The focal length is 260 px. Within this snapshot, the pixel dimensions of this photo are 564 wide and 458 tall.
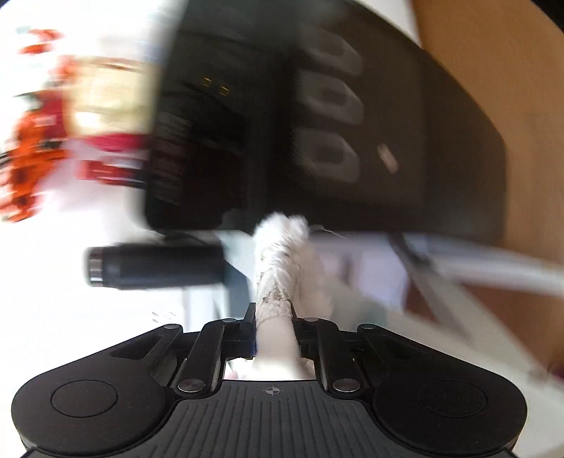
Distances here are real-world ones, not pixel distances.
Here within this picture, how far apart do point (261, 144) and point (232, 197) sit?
0.05 meters

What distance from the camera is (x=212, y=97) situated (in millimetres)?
173

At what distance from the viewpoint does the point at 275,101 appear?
193mm

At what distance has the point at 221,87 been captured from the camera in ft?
0.57

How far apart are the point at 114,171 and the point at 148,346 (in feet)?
1.10

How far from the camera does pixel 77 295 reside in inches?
16.80

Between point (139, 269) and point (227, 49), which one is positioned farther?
point (139, 269)

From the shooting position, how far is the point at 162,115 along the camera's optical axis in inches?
6.34

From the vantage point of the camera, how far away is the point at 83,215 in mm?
405

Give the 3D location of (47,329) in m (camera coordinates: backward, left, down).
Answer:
(-0.405, 0.483, 0.181)

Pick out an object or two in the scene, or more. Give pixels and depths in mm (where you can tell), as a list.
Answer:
- black appliance (317, 116)
- dark bottle (154, 264): 392 mm

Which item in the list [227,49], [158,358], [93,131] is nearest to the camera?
[158,358]

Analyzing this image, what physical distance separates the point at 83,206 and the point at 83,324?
9.62 inches

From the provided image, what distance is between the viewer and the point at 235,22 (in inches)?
6.54

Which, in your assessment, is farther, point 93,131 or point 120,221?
point 120,221

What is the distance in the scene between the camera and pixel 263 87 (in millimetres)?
187

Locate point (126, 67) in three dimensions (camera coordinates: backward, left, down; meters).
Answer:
(-0.188, 0.139, -0.175)

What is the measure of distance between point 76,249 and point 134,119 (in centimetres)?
32.4
